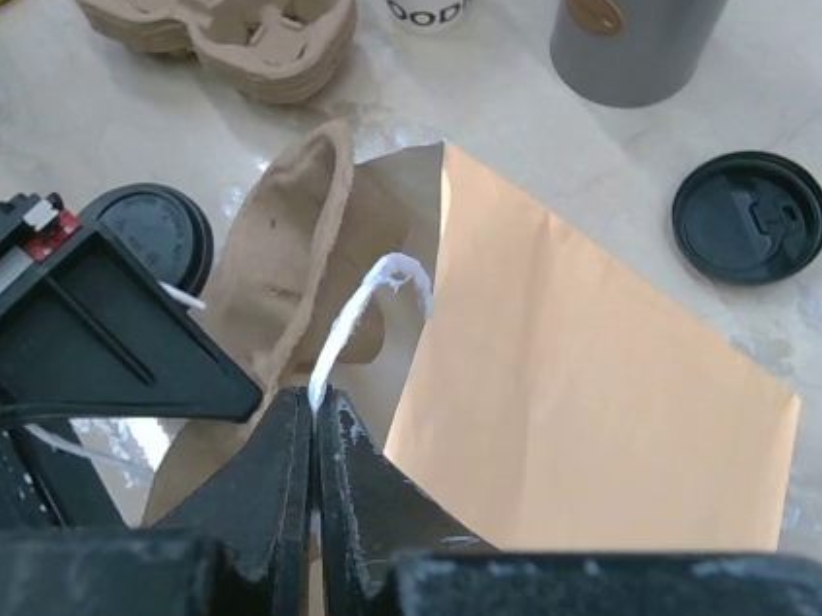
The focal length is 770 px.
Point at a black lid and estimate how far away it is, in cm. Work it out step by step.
Pixel: (751, 214)
Opposite edges: (751, 152), (751, 284)
Span in pixels = 284 − 152 = 132 px
True span ≈ 8.8 cm
Depth = focal length × true span ÷ span in pixels = 770 × 8.8 ÷ 132 = 51.3 cm
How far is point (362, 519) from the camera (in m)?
0.08
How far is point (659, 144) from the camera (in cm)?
53.2
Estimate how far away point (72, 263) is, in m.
0.24
